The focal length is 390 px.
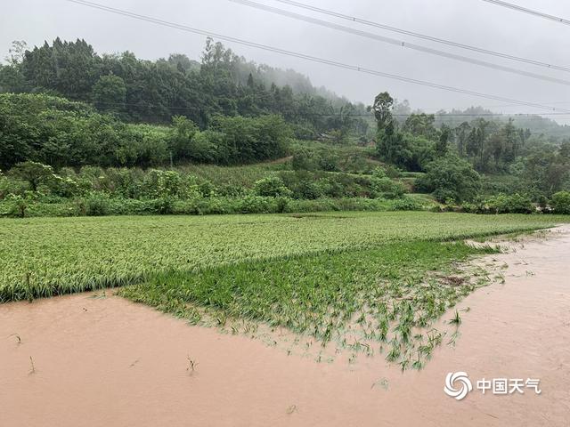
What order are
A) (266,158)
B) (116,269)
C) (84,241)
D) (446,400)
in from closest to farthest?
(446,400) < (116,269) < (84,241) < (266,158)

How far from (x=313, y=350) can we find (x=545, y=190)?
153 feet

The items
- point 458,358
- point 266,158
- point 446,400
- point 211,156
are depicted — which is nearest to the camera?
point 446,400

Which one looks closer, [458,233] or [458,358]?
[458,358]

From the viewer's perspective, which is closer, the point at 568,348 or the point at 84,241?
the point at 568,348

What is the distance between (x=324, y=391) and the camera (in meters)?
3.23

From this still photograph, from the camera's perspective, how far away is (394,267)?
7.58m

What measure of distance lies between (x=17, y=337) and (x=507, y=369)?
16.4 ft

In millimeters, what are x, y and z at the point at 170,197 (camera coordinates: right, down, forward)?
(-5286, -720, 18109)

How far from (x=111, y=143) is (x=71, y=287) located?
82.8ft

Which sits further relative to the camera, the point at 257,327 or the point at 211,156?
the point at 211,156

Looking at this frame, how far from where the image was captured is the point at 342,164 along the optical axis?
4378cm

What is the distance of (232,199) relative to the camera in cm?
2102

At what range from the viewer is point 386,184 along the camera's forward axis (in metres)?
34.6

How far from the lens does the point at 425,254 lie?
29.1ft

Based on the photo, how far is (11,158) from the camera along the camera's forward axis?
24.4 m

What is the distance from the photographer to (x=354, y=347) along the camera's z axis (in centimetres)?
406

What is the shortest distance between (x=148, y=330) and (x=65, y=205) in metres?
13.7

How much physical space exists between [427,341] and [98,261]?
5463mm

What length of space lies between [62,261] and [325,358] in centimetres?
512

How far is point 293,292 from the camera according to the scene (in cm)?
579

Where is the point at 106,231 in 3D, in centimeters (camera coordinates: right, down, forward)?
(-477, 49, 1048)

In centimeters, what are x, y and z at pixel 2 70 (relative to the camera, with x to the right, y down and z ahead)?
(-3570, -1805, 4950)
